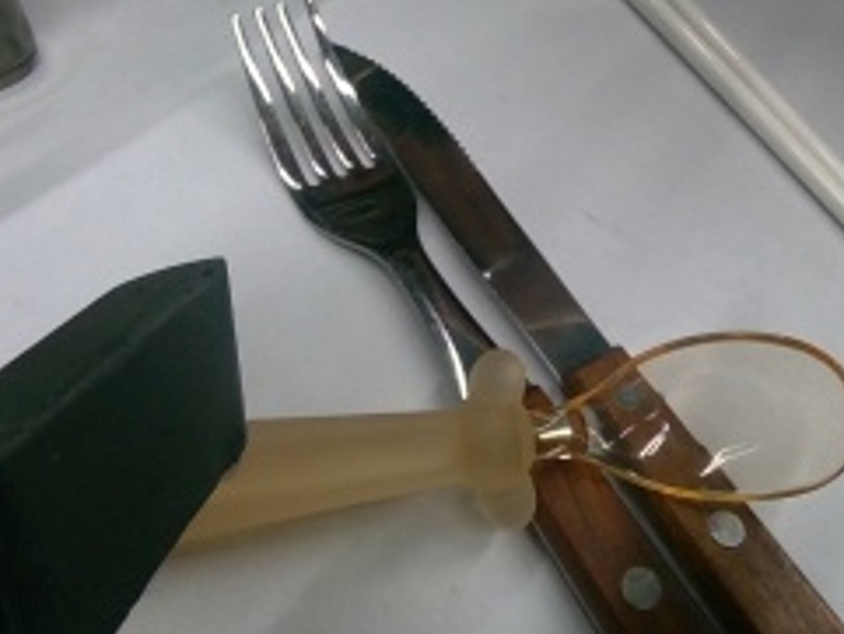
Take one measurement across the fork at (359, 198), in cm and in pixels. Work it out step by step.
Physical size ≈ 2.2 cm
Endpoints: (315, 222), (405, 175)
Size in pixels = sqrt((405 - 315)^2 + (222 - 175)^2) = 102 px
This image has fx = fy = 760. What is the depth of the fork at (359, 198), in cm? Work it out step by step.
Distance = focal length * physical size / size in pixels = 760 * 2.2 / 102 = 16.4 cm
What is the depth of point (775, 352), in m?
0.156
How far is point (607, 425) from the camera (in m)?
0.125
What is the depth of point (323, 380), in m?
0.136
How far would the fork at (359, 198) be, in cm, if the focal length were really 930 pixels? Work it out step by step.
Distance = focal length * physical size / size in pixels = 930 * 2.2 / 102 = 20.1 cm
